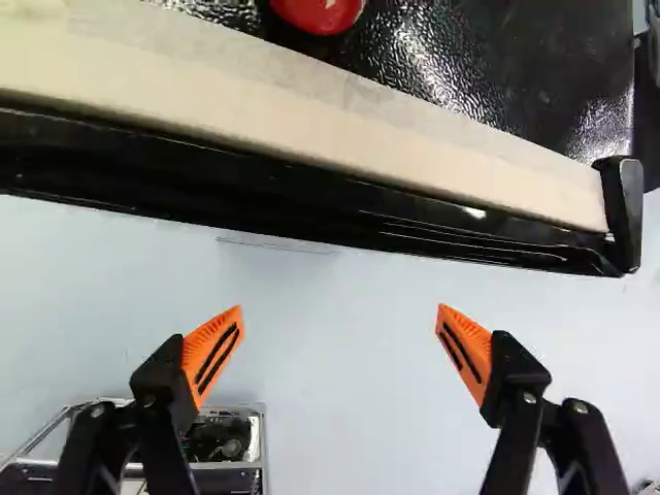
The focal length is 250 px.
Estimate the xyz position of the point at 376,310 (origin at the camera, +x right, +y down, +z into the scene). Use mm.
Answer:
(153, 223, 1030)

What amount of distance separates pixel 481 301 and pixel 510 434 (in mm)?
1287

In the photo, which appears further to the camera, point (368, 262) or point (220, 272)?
point (368, 262)

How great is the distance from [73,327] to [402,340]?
3.731ft

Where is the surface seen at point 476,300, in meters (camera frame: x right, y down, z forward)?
(0.665, 0.210, 1.197)

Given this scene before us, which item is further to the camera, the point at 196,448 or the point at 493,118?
the point at 196,448

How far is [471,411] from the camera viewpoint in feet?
3.96

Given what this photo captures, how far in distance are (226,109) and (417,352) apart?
117.0 centimetres

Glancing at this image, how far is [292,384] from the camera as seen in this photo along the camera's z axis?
36.54 inches

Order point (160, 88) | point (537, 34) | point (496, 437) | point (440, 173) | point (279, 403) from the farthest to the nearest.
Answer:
point (496, 437), point (279, 403), point (537, 34), point (440, 173), point (160, 88)

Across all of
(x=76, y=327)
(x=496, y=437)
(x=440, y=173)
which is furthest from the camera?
(x=496, y=437)

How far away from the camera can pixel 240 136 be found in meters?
0.12

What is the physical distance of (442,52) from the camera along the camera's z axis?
0.502 ft

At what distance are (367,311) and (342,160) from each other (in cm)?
93.5

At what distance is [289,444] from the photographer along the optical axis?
0.93 metres

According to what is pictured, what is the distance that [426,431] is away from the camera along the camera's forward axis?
1.13m

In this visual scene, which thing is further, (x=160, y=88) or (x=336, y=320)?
(x=336, y=320)

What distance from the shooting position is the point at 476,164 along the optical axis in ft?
0.52

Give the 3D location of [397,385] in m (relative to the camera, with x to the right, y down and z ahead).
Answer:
(0.249, 0.556, 1.072)

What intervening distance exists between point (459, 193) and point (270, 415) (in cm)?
103.1

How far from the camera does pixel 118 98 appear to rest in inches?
4.22

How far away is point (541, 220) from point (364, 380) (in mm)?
999

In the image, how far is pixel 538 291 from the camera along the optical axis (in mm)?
1334
